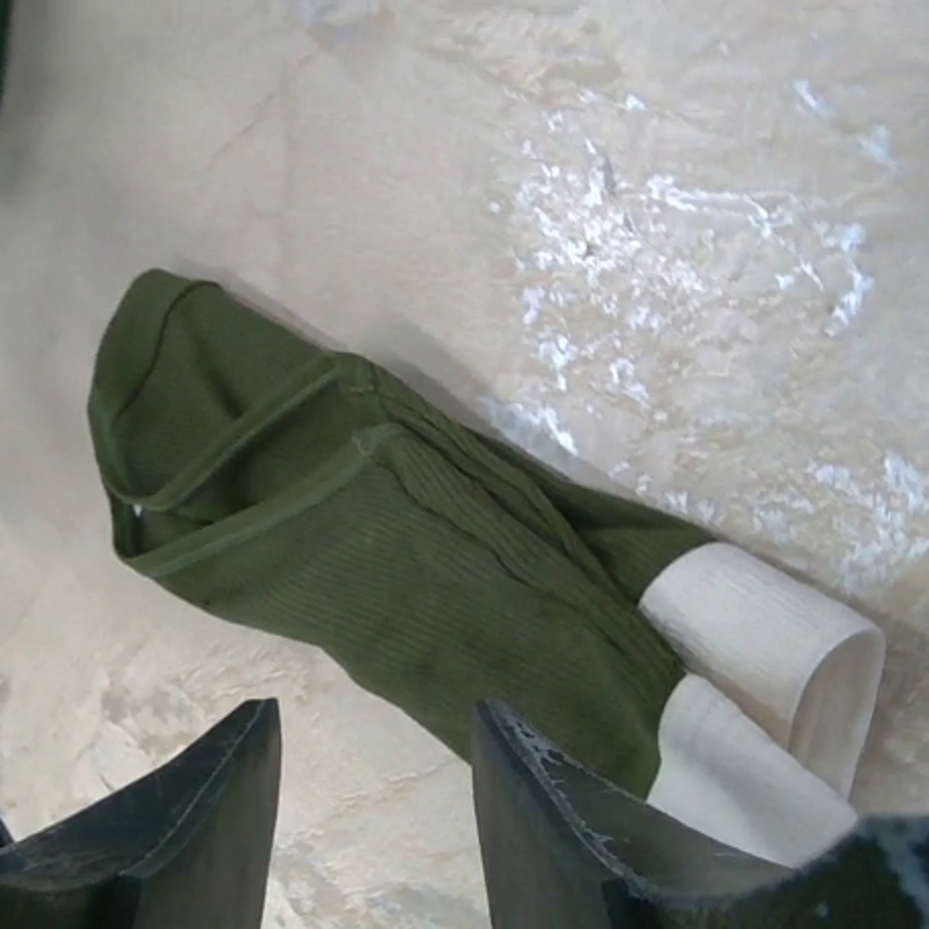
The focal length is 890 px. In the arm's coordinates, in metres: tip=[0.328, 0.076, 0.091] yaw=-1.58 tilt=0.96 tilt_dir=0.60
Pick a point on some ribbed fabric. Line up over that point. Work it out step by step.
Ribbed fabric: at (353, 526)
Spot straight below the gripper: (550, 658)
Offset right in the image ≈ -0.052 m
Offset up in the image ≈ 0.029 m
Image right, in the arm's axes = (cos(yaw), sin(yaw)) = (cos(-1.58), sin(-1.58)) = (-0.009, -1.000)
Image up, in the arm's axes = (-sin(yaw), cos(yaw)) = (1.000, -0.009)
Move = offset right × image right + offset up × image up = -0.052 × (-0.009, -1.000) + 0.029 × (1.000, -0.009) = (0.029, 0.052) m
Goal = tip + move = (0.328, 0.076) + (0.029, 0.052) = (0.357, 0.128) m
Length of the move = √(0.029² + 0.052²) = 0.060 m
Lined up to begin with (within 0.02 m)? 0.060 ≥ 0.02, so no
